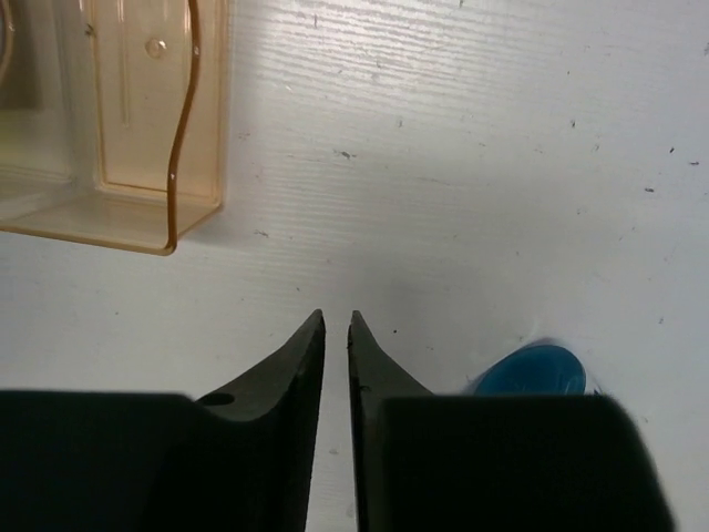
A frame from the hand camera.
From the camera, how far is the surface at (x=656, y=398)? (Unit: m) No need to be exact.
0.25 m

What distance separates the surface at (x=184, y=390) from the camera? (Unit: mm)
275 mm

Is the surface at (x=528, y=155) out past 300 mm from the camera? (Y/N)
N

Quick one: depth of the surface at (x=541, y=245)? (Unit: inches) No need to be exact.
9 in

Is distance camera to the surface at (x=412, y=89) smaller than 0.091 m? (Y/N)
N

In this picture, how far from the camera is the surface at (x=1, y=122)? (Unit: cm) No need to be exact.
23 cm

